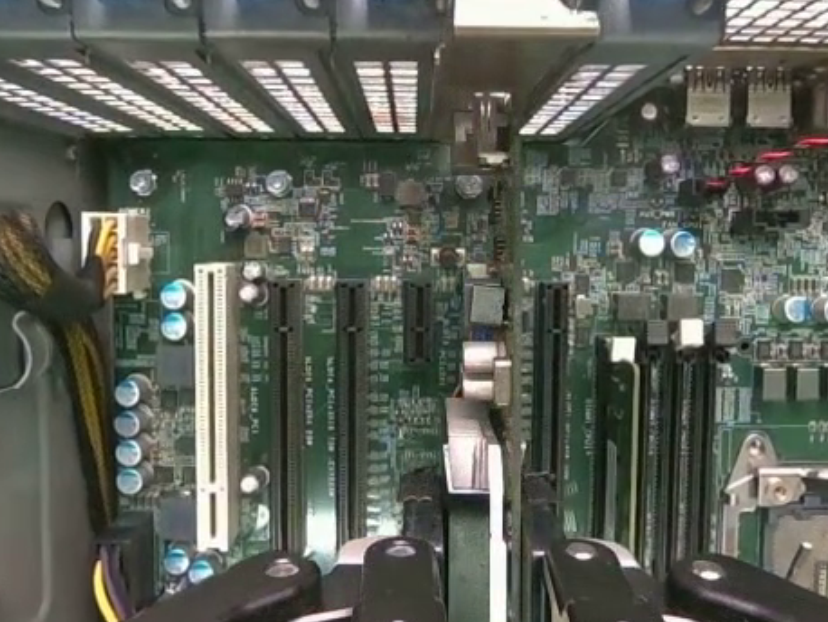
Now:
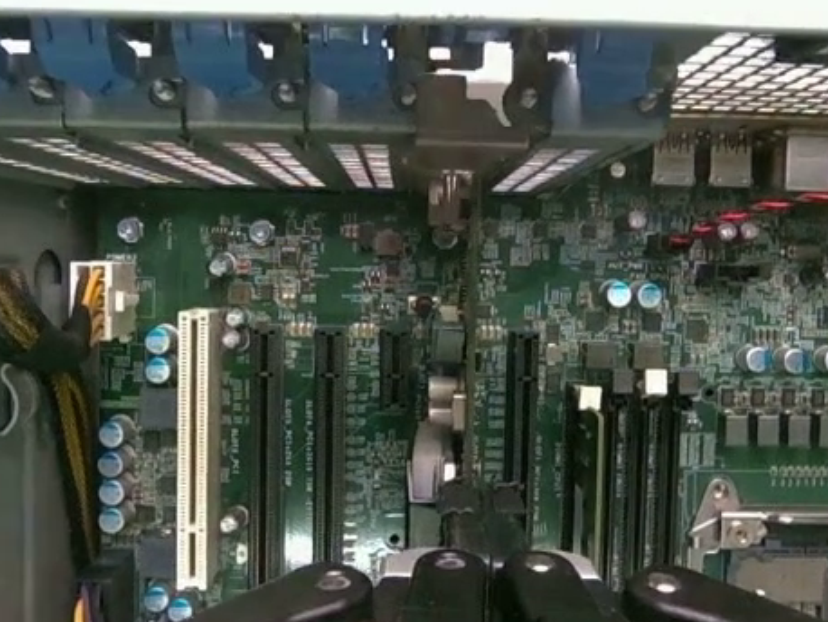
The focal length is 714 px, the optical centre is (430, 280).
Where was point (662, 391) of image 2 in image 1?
[698, 342]
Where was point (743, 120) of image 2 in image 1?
[784, 53]
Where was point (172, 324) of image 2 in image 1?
[188, 279]
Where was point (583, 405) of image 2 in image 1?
[615, 358]
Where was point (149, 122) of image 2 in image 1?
[164, 31]
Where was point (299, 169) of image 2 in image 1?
[319, 104]
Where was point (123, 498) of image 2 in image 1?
[141, 458]
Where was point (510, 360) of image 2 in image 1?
[539, 312]
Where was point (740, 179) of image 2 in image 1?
[779, 119]
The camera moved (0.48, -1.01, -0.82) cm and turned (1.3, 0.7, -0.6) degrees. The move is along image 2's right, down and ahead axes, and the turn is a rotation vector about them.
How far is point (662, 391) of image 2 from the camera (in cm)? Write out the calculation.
In image 1: (698, 342)
Lens distortion: small
Without the rotation = (698, 342) rotated by (-1.3, -0.7, 0.6) degrees = (688, 361)
Parallax in y = 361 − 391 = -30 px
Pixels from centre = 361 − 280 = 81 px
Depth = (focal length × move down − pixels from centre × move ahead) ÷ parallax = (714 × (-1.01) − 81 × (-0.82)) ÷ (-30) = (-721.14 − (-66.42)) ÷ (-30) = -654.72 ÷ (-30) = 21.8 cm
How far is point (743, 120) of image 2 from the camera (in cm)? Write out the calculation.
In image 1: (784, 53)
Lens distortion: small
Without the rotation = (784, 53) rotated by (-1.3, -0.7, 0.6) degrees = (773, 76)
Parallax in y = 76 − 120 = -44 px
Pixels from centre = 76 − 280 = -204 px
Depth = (focal length × move down − pixels from centre × move ahead) ÷ parallax = (714 × (-1.01) − (-204) × (-0.82)) ÷ (-44) = (-721.14 − 167.28) ÷ (-44) = -888.42 ÷ (-44) = 20.2 cm
